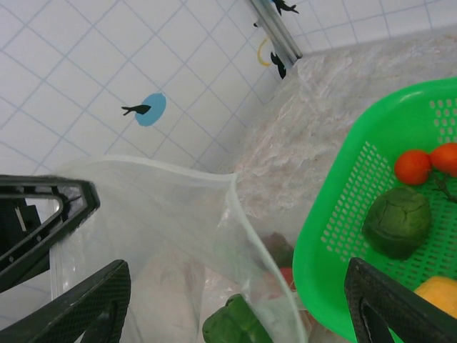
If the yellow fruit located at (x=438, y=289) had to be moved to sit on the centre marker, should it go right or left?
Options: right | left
left
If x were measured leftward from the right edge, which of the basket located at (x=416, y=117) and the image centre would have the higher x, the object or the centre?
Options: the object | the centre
the centre
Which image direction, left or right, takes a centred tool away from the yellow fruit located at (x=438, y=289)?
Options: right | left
left
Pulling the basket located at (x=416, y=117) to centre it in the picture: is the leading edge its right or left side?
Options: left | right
left
